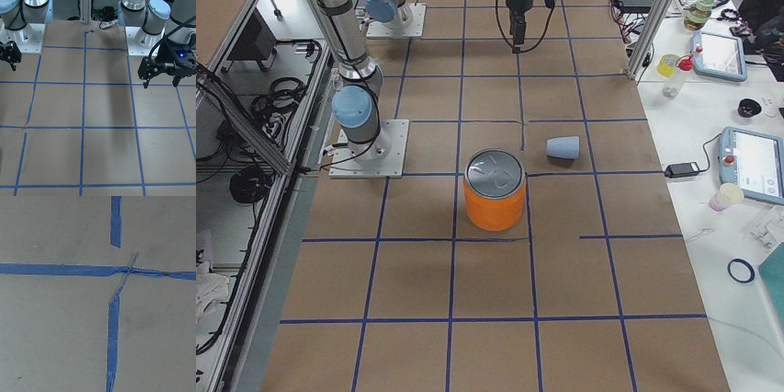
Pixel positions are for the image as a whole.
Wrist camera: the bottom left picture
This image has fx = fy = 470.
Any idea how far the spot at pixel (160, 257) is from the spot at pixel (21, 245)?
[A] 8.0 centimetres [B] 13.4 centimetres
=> B
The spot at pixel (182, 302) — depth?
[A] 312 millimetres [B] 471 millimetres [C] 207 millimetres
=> B
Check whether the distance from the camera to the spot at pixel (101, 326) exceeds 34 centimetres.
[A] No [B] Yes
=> B
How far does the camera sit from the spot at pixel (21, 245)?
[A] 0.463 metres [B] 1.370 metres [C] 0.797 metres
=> A
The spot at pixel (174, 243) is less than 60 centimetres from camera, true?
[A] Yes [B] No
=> A
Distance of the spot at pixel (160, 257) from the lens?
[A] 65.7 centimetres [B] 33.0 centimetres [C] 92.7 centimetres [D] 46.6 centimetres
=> D
